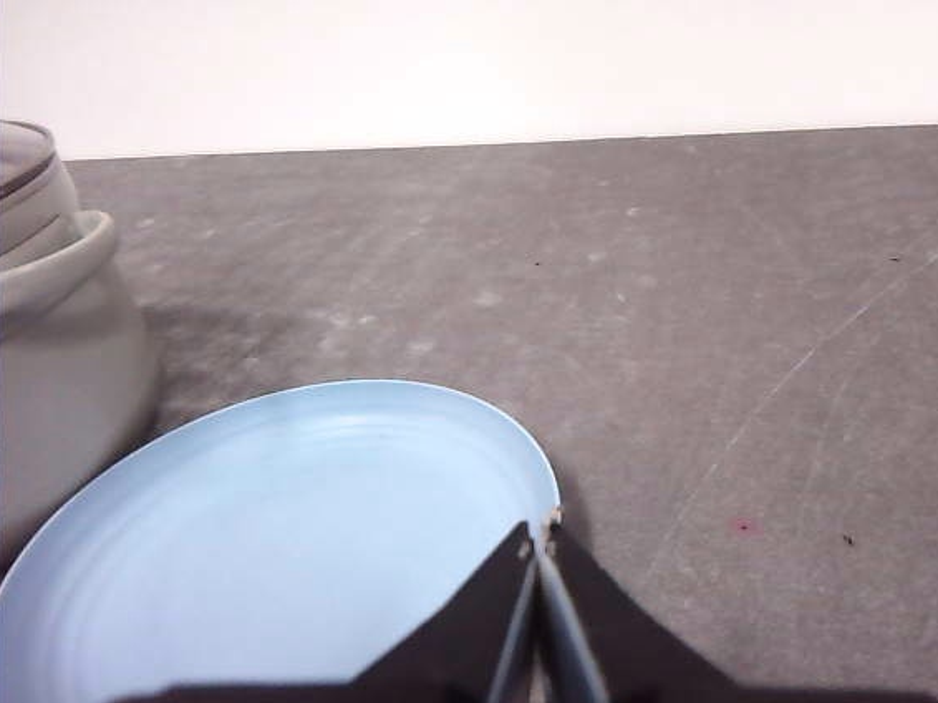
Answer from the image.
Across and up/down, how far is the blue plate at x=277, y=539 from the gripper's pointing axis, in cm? 10.6 cm left, 9.3 cm down
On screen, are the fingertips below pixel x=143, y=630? no
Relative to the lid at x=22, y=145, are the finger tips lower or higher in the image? lower
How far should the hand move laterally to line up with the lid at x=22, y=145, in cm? 23.0 cm left
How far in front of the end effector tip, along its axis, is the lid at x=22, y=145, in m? 0.237 m
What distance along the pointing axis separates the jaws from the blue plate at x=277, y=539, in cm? 14.9 cm
